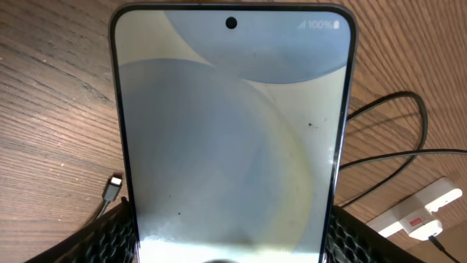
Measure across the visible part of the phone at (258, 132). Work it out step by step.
Physical size ≈ 7.3 cm
Opposite edges: (121, 132), (344, 132)
Size in pixels = 344 - 121 = 223 px
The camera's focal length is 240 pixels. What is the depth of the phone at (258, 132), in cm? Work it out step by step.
Distance = focal length · physical size / size in pixels = 240 · 7.3 / 223 = 7.9 cm
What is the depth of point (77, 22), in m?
0.125
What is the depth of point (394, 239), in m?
0.576
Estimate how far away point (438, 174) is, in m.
0.386
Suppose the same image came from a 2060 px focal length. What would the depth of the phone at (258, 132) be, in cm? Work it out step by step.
Distance = focal length · physical size / size in pixels = 2060 · 7.3 / 223 = 67.4 cm
